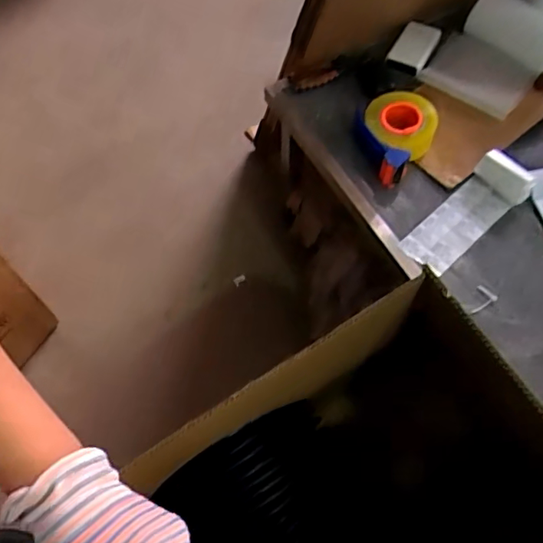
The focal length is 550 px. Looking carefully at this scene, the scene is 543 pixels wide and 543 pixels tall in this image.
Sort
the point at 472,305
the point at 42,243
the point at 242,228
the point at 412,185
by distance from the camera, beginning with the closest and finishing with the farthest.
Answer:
1. the point at 472,305
2. the point at 412,185
3. the point at 242,228
4. the point at 42,243

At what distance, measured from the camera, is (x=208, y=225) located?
1.603 m

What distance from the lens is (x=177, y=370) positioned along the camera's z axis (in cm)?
136.4

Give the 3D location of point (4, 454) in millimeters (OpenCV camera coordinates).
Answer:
(-160, 110, 332)

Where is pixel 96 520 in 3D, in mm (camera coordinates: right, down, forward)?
(-98, 140, 309)

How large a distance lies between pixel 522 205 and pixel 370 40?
416mm

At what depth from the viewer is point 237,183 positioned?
1.503 m

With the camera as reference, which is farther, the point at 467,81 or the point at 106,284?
the point at 106,284

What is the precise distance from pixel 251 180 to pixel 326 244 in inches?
13.99

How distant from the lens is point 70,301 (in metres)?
1.617

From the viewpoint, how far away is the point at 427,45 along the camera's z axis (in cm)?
99.7

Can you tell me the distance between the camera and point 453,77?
38.49 inches

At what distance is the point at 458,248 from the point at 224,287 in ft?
2.166

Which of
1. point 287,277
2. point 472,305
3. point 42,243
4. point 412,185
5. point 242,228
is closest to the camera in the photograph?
point 472,305

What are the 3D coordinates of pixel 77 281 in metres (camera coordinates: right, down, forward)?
(-0.575, 0.031, 1.630)

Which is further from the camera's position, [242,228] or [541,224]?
[242,228]

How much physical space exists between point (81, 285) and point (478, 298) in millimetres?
1185

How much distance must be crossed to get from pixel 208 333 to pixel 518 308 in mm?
772

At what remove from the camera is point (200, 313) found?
1392 mm

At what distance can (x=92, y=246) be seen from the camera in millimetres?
1650

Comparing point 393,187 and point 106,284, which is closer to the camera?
point 393,187

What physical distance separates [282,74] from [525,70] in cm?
42.1

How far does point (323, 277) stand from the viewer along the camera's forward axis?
1.217m
